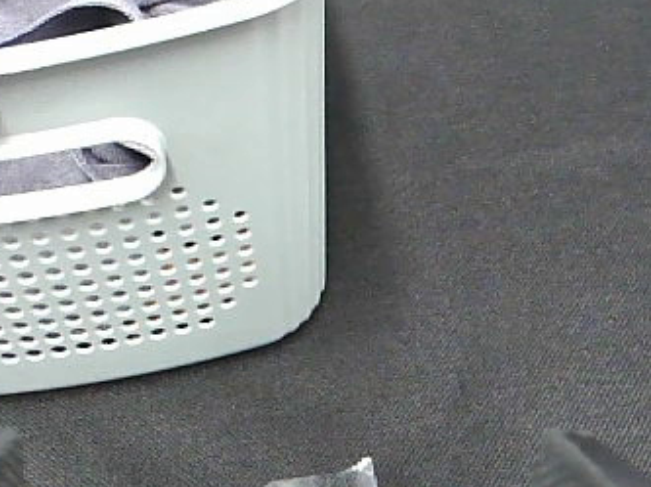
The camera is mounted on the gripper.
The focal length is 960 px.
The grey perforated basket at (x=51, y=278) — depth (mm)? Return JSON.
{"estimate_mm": 348}
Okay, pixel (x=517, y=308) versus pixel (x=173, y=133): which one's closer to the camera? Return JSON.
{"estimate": "pixel (x=173, y=133)"}
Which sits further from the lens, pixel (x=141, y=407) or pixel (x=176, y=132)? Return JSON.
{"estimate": "pixel (x=141, y=407)"}
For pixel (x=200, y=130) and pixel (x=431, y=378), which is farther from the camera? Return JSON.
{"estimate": "pixel (x=431, y=378)"}
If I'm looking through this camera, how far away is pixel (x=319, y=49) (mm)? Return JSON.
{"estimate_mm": 324}
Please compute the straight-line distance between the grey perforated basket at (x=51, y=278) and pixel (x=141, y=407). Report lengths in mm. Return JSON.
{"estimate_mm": 87}
